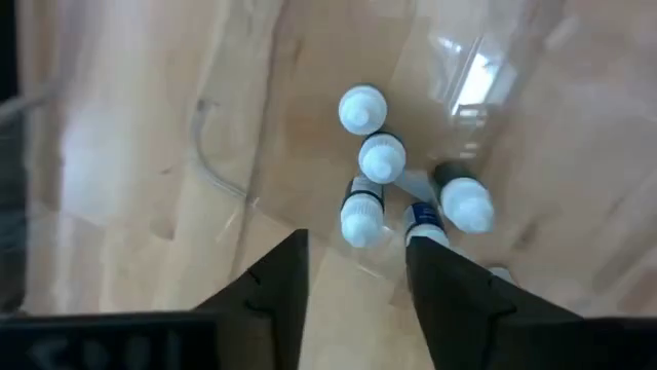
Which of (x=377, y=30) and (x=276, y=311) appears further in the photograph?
(x=377, y=30)

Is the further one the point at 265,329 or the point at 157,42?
the point at 157,42

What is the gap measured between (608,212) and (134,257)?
0.843 ft

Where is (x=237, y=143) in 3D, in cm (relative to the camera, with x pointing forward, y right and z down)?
(16.9, -4.8, -2.3)

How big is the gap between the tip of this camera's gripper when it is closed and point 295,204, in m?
0.073

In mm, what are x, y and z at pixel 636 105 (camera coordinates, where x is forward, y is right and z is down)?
(139, 129, -35)

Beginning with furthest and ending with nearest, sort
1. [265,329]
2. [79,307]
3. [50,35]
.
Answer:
[79,307], [50,35], [265,329]

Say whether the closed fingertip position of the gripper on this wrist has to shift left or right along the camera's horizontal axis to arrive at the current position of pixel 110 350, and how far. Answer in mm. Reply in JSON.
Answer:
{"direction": "left", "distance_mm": 34}

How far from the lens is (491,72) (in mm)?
143

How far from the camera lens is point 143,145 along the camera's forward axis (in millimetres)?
176

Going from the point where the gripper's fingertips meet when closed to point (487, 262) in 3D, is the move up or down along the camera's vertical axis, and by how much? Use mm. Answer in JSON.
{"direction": "down", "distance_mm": 19}

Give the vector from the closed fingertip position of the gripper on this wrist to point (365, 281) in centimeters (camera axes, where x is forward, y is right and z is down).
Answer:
(7.6, 0.9, 3.3)

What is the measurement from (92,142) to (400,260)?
0.180 meters

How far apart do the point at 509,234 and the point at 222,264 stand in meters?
0.157

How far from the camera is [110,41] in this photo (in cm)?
16.0

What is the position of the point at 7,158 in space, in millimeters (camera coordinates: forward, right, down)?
(186, -183, -17)

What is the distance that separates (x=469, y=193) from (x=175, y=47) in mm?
148

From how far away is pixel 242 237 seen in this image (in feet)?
0.613

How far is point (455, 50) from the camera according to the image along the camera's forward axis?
14.2 centimetres

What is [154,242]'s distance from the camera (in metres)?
0.196

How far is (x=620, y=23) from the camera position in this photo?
13.1 centimetres

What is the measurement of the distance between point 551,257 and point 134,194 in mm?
226

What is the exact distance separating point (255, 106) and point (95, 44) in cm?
8.5

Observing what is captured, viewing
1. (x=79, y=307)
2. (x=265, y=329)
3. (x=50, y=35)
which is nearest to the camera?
(x=265, y=329)

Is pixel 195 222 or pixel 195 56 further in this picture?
pixel 195 222

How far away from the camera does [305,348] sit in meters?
0.208

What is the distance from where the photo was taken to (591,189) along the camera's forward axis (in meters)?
0.153
